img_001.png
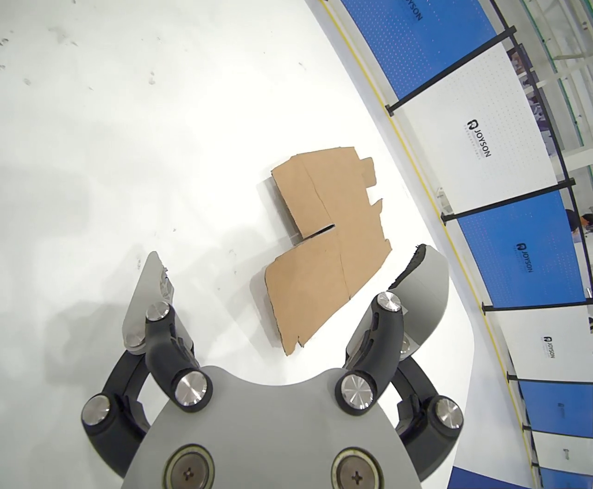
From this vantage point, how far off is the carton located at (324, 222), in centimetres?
22.0 centimeters
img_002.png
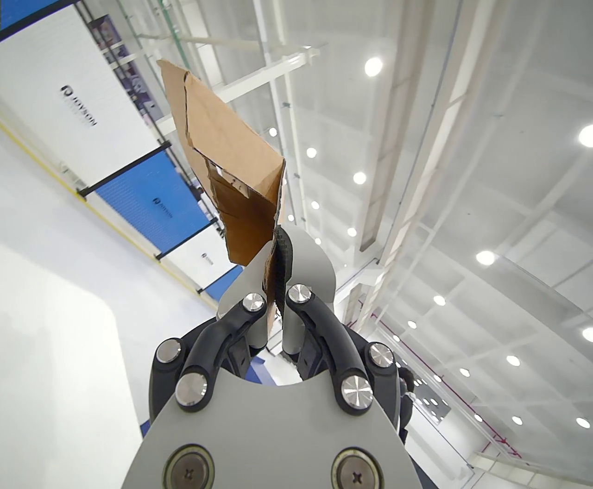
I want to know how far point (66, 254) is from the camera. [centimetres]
169.3 centimeters
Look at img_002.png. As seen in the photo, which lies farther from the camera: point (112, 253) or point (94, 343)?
Point (112, 253)
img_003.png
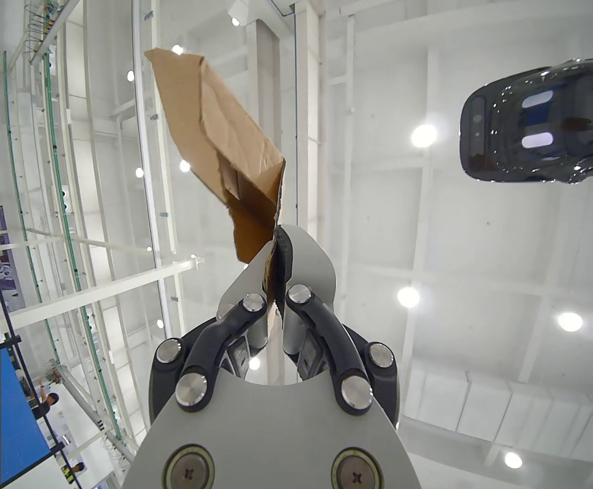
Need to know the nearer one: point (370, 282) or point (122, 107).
Point (370, 282)
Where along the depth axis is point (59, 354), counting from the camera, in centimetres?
502.4 centimeters
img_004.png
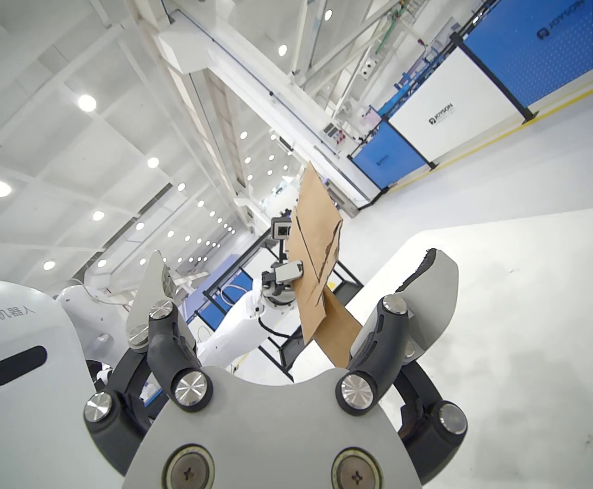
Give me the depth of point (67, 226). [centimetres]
339.0 centimeters
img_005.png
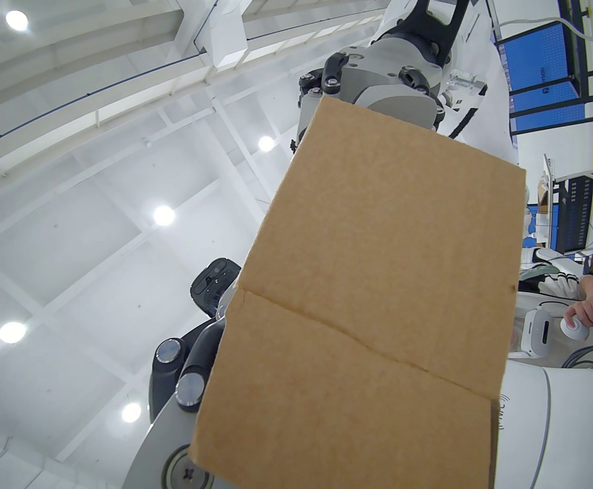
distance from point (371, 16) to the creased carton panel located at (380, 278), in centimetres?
577.3 centimeters
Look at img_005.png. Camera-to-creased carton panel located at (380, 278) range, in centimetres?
5.8 centimeters
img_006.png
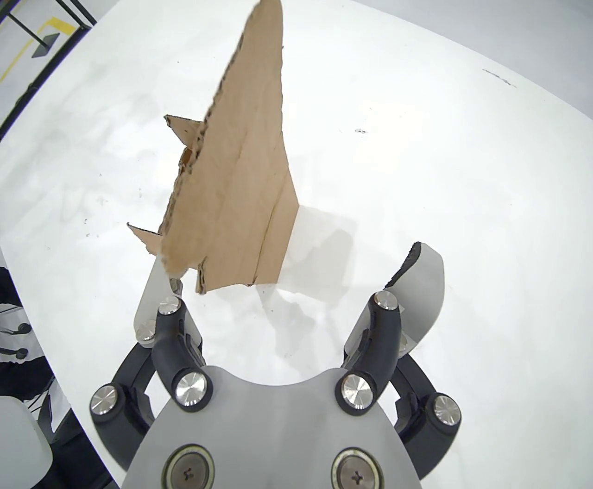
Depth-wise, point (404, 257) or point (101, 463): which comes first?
Point (404, 257)
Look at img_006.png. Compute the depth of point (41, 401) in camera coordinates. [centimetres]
62.6 centimeters
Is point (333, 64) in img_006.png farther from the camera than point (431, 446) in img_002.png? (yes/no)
No
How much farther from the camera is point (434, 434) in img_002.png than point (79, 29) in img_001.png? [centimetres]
528.6 centimeters
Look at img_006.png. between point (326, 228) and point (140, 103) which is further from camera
Point (140, 103)
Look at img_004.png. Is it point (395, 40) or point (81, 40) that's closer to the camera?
Point (81, 40)
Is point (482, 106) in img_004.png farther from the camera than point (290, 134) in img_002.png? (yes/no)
No
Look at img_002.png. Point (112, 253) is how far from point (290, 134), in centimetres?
415.8 centimeters
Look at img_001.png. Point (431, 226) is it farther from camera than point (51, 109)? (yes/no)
Yes
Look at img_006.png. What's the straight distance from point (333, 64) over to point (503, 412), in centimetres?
36.5 centimeters
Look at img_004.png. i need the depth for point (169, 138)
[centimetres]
382.8 centimeters
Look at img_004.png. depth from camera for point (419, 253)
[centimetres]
60.1 centimeters
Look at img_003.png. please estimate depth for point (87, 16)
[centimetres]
375.0 centimeters
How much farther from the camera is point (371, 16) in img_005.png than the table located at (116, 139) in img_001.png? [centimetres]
360.8 centimeters
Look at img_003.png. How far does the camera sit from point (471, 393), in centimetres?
328.5 centimeters
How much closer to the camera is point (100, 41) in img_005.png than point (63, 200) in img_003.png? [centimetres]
168.2 centimeters
